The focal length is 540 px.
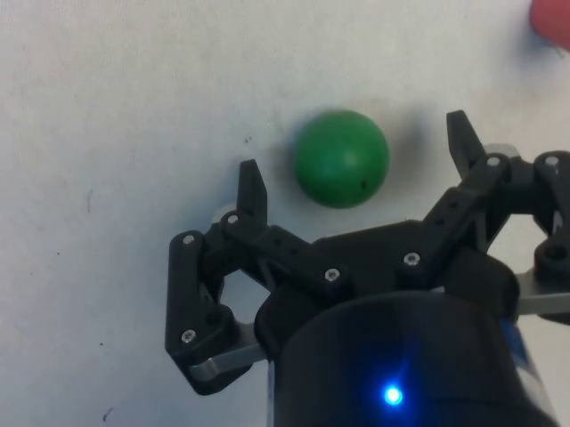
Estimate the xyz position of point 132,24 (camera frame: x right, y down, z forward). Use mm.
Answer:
(-61, -79, 217)

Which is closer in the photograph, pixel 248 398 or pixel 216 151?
pixel 216 151

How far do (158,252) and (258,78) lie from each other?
10.8cm

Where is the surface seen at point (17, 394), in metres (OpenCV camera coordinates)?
(-0.167, 0.107, 0.339)

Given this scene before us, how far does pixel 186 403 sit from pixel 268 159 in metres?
0.195

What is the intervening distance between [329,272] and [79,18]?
15.0 cm

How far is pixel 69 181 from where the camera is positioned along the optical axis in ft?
0.834

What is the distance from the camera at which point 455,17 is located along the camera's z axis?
234 millimetres

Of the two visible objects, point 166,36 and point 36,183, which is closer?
point 166,36

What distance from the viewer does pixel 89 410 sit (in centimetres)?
35.8

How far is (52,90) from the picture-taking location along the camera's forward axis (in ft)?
0.747

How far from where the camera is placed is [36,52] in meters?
0.218

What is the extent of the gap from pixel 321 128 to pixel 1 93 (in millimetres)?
134

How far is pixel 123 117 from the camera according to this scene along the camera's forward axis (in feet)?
0.785

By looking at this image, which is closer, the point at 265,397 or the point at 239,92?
the point at 239,92

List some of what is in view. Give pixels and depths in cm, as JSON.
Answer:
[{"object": "ball", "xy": [340, 157], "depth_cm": 22.4}]

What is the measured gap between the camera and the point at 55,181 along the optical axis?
0.253 m

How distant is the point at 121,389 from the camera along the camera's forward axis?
0.349m
